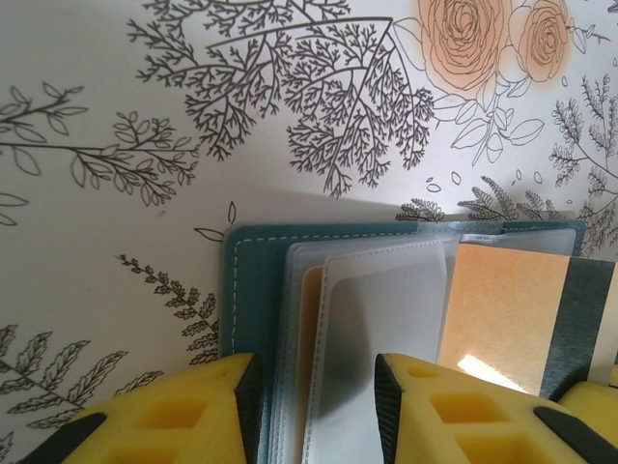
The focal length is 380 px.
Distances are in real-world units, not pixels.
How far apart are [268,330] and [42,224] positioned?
5.5 centimetres

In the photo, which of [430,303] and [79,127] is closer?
[79,127]

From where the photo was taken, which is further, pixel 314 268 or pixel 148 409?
pixel 314 268

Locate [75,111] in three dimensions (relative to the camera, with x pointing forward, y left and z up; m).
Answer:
(0.068, 0.043, 0.022)

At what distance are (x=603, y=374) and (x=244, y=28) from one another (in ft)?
0.48

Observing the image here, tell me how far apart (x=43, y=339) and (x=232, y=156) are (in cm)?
5.3

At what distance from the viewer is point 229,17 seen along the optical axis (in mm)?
78

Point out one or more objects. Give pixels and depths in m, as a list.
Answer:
- tan card (497, 309): 0.118 m
- card holder (247, 291): 0.092 m

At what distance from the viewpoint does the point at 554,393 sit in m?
0.12

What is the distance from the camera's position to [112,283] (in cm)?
7.7

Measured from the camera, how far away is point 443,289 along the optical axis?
118mm

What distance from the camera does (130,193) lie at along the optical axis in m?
0.07

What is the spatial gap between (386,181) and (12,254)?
3.46 inches

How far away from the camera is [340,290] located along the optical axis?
96mm

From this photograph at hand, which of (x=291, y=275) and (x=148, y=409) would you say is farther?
(x=291, y=275)

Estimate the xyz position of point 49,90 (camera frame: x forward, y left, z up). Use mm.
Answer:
(65, 46, 25)

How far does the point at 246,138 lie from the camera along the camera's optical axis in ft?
0.28

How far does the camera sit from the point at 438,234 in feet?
0.40
